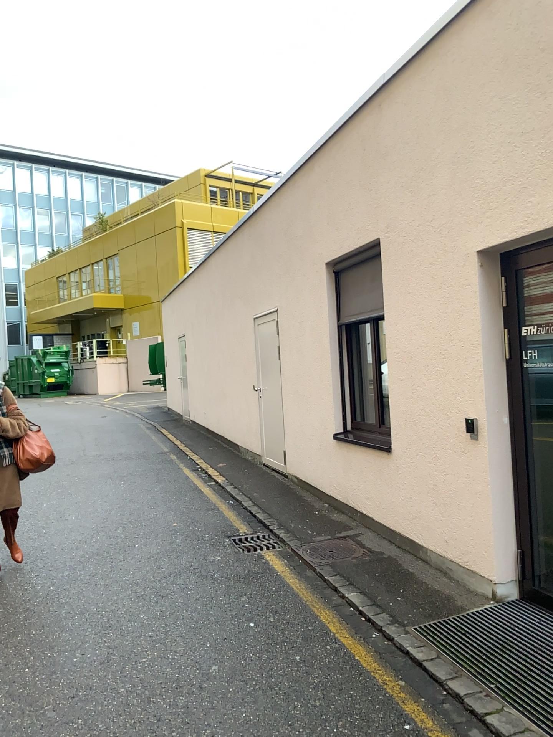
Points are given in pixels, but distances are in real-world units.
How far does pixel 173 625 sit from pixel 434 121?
11.9ft

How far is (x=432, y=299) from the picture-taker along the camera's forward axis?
4.27 m

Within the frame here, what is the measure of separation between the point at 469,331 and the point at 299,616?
6.76 ft

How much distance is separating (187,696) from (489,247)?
2.90 metres

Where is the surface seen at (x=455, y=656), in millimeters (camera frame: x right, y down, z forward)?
(942, 1551, 3215)

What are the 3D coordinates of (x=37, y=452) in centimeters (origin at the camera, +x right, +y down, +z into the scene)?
(-181, 70, 467)

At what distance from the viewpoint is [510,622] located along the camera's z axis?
354 centimetres

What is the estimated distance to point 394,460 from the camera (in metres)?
4.97

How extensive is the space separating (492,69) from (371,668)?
337 cm

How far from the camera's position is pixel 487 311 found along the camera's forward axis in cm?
375

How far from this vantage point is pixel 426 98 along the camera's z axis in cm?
422

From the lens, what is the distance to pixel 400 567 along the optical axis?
4574mm

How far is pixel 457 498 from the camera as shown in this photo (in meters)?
4.09

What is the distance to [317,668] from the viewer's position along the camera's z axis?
319 cm

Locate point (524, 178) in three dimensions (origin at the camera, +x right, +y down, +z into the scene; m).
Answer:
(1.34, -0.98, 3.31)

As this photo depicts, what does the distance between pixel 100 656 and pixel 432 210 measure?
343cm

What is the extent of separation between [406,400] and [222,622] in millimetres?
2099

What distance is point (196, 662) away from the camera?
3254 mm
